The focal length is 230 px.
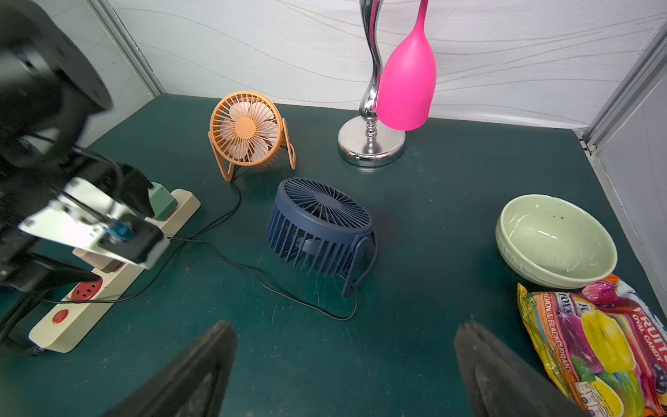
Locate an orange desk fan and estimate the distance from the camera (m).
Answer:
(247,131), 0.427 m

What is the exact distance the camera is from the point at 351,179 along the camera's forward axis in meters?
0.460

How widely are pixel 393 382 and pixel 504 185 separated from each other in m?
0.355

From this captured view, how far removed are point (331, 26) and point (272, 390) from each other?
0.604 meters

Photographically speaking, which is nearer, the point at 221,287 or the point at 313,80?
the point at 221,287

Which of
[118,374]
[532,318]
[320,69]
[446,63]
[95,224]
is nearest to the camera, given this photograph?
[95,224]

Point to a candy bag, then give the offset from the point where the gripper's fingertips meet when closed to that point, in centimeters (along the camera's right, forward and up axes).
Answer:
(607, 346), offset (24.3, 11.9, -7.3)

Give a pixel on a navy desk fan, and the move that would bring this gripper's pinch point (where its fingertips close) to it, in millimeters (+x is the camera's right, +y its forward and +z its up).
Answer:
(322, 228), offset (-21, 151, 26)

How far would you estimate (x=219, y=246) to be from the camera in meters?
0.388

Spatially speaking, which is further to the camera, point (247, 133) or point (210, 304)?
point (247, 133)

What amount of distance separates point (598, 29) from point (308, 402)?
0.686 metres

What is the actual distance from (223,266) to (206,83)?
1.928 feet

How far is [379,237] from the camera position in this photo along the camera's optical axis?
37.5 cm

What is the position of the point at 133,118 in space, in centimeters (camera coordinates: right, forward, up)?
(-60.8, 67.9, 23.0)

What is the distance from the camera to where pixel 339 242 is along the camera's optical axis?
257mm

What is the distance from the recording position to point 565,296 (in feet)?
0.815

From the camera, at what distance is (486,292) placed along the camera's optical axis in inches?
12.24

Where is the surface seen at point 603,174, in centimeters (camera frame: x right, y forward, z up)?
(48.8, 43.4, 5.0)

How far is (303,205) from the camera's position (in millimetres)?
264

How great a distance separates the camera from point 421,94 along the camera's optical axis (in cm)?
31.7
